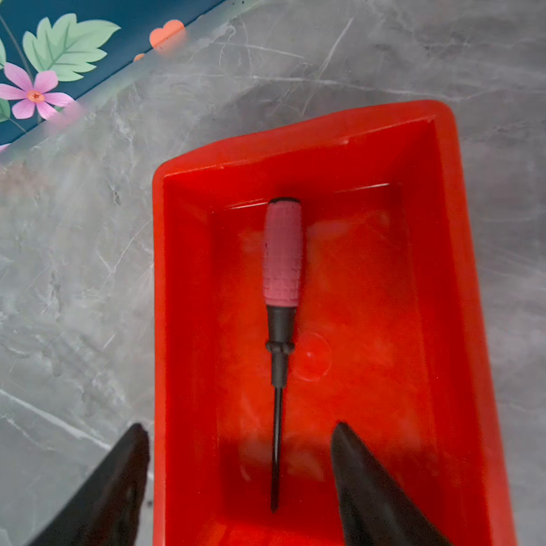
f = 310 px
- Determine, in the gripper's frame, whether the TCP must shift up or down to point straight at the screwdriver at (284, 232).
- up
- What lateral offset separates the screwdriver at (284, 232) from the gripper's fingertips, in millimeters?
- right 28 mm
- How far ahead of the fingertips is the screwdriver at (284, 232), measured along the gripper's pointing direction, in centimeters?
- 9.3 cm
